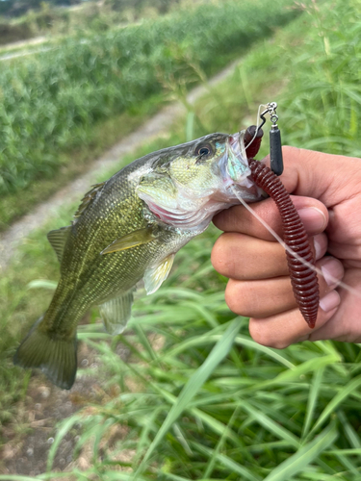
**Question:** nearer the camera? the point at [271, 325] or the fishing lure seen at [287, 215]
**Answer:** the fishing lure seen at [287, 215]

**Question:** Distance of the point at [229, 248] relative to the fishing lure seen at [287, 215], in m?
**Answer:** roughly 0.06 m

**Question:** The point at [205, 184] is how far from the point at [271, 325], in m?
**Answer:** roughly 0.10 m

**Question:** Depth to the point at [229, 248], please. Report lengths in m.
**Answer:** roughly 0.25 m

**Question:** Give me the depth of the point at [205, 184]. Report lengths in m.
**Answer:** roughly 0.22 m

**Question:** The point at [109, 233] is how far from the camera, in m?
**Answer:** roughly 0.25 m

